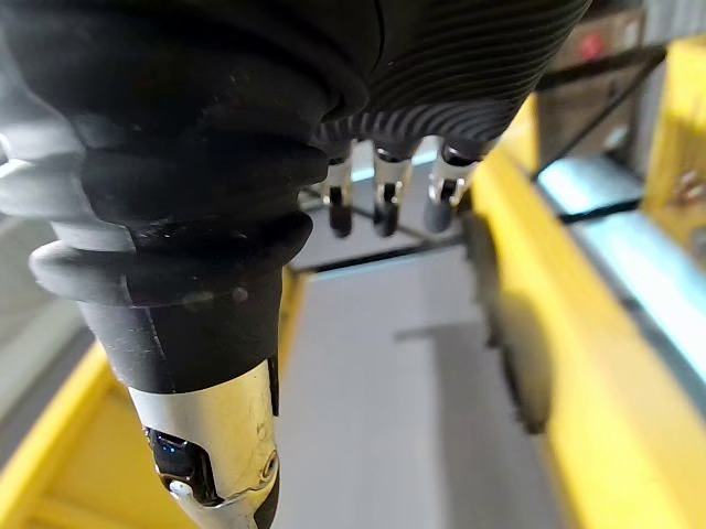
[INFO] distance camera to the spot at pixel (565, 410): 41.1 cm
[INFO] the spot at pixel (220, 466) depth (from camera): 6.7 cm
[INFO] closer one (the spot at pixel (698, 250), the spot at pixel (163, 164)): the spot at pixel (163, 164)
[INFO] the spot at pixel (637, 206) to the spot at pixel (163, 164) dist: 133.9 cm
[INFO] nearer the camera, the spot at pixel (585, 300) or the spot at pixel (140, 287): the spot at pixel (140, 287)
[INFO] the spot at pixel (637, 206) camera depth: 100.0 cm
